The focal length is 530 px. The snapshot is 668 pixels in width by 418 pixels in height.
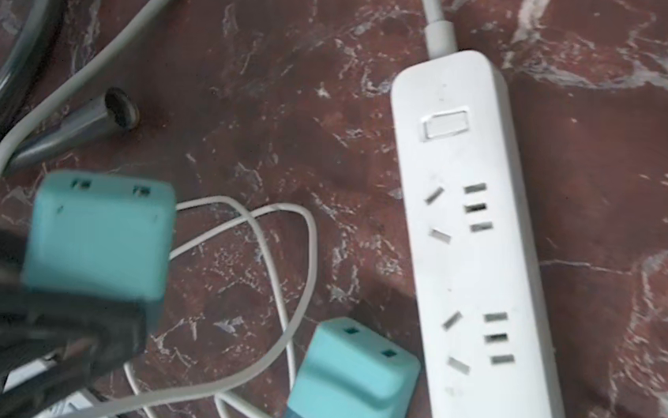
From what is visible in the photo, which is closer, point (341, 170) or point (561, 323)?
point (561, 323)

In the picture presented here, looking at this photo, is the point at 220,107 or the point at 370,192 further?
the point at 220,107

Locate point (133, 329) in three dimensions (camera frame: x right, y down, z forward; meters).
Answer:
(-0.064, 0.035, 0.189)

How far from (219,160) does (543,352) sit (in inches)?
7.01

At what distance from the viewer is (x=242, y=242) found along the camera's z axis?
0.268m

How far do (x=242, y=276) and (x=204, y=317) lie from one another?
0.095 feet

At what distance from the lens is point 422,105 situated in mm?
195

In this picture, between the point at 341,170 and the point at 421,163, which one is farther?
the point at 341,170

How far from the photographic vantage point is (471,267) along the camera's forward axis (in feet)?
0.593

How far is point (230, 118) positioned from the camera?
0.277 m

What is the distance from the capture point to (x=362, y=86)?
0.782ft

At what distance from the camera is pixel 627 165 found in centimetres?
18.0

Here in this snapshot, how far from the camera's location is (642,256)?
0.579 ft

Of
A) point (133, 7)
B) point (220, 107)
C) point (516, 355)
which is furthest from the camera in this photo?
point (133, 7)

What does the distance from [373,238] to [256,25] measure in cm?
12.0

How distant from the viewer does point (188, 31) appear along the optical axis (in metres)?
0.295

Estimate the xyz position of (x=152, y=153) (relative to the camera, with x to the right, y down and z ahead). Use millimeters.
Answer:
(-95, -30, 302)

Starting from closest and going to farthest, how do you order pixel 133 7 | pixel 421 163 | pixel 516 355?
pixel 516 355
pixel 421 163
pixel 133 7

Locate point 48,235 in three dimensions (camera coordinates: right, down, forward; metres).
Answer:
(-0.087, 0.006, 0.181)

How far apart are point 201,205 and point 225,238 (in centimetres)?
2.2

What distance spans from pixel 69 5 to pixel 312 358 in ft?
0.880

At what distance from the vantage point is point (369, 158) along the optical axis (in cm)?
23.5

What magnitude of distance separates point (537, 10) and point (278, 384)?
0.188 metres
